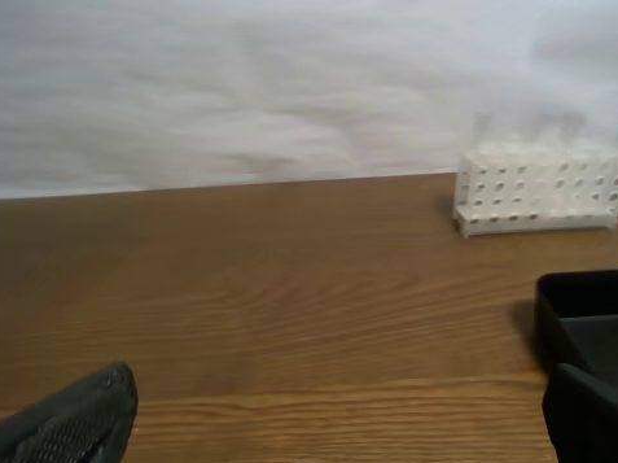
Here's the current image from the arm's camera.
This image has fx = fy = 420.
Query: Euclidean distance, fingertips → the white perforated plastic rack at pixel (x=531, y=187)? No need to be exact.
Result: 16 in
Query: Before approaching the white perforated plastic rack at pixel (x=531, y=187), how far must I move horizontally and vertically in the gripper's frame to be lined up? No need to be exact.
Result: right: 8 in, then down: 3 in
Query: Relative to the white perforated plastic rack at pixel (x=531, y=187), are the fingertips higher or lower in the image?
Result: lower
